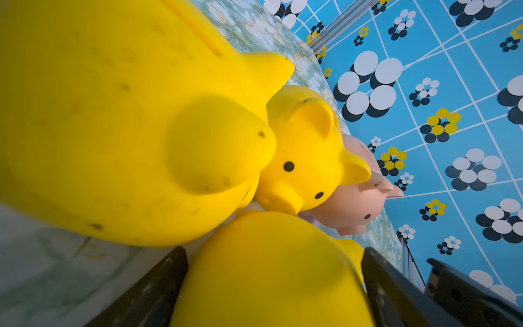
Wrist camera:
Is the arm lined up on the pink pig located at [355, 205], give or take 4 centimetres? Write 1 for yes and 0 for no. 0
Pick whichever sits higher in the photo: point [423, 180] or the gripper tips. In the photo, point [423, 180] appears higher than the gripper tips.
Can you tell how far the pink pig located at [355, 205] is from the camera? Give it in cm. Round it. The estimated depth of the pink pig located at [355, 205] from the camera is 20 centimetres.
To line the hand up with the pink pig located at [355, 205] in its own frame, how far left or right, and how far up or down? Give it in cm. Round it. The in-plane displacement from the gripper axis to the pink pig located at [355, 205] amounts to 9 centimetres to the right and 5 centimetres down.
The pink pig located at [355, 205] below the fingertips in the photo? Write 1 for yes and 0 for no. 0.
